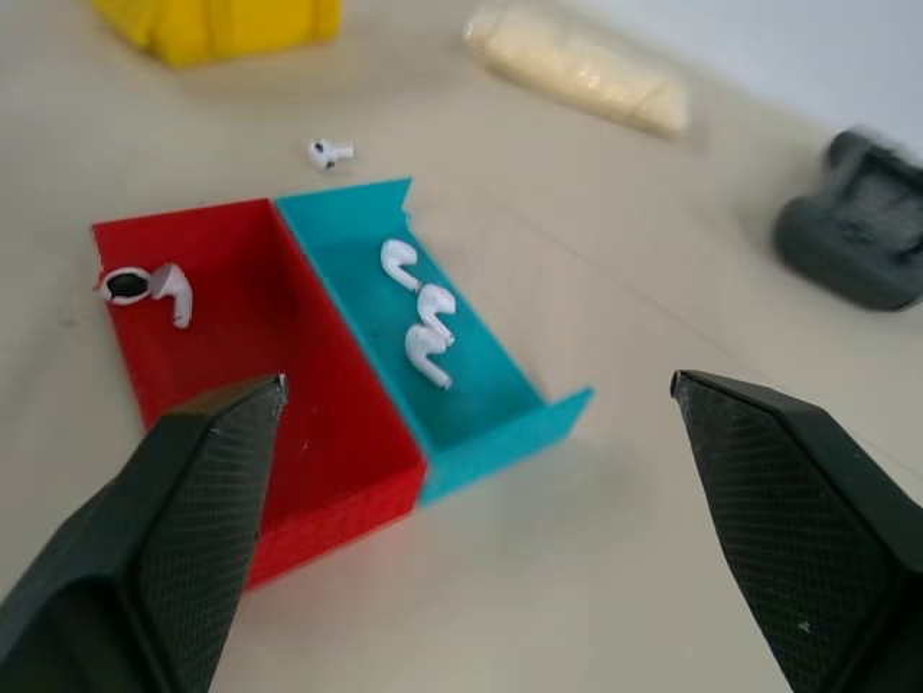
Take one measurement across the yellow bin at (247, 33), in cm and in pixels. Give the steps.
Physical size ≈ 15.4 cm
Endpoints: (121, 33), (336, 33)
Size in pixels = 336 - 121 = 215 px
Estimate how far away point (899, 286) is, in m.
0.366
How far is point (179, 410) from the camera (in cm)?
7.8
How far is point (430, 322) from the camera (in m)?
0.280
